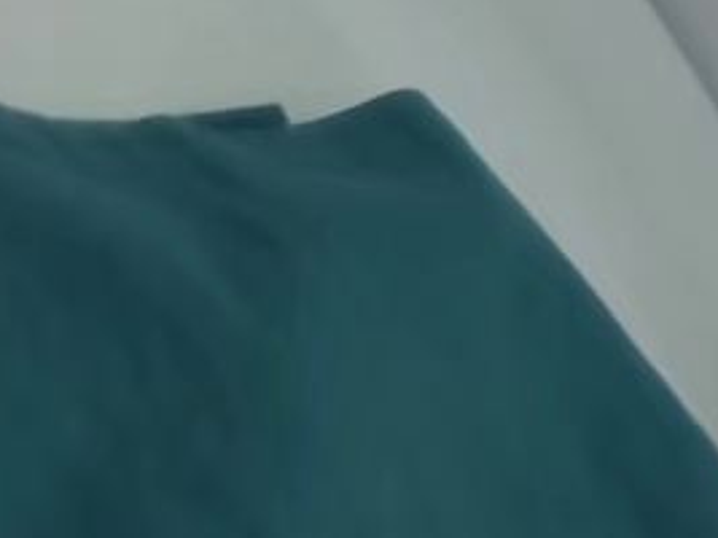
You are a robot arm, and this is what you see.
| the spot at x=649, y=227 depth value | 25in |
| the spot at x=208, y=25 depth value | 17in |
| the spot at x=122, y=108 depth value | 15in |
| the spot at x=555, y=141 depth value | 24in |
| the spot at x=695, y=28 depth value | 33in |
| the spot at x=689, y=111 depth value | 31in |
